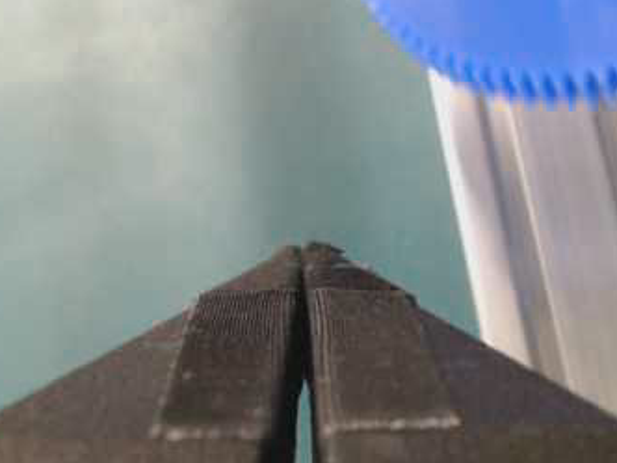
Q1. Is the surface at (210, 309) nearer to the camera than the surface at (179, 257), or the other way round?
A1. surface at (210, 309)

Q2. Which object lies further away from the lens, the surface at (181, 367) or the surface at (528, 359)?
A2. surface at (528, 359)

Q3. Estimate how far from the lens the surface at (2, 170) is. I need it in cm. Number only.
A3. 37.4

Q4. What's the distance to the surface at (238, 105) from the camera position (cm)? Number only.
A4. 36.8

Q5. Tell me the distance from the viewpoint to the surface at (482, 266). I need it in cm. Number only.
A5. 32.0

